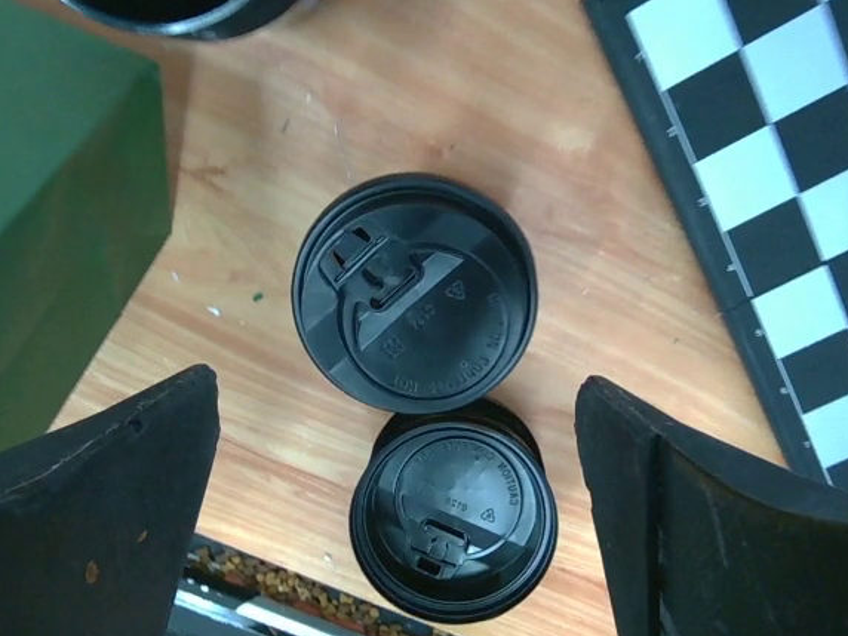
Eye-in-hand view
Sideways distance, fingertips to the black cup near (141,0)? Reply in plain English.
For the black cup near (141,0): 8.6 cm to the left.
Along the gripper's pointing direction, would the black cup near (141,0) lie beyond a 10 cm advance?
Yes
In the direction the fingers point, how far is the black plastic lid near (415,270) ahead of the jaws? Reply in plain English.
Roughly 6.7 cm.
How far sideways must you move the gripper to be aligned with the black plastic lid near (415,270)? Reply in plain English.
My estimate is 0.4 cm to the right.
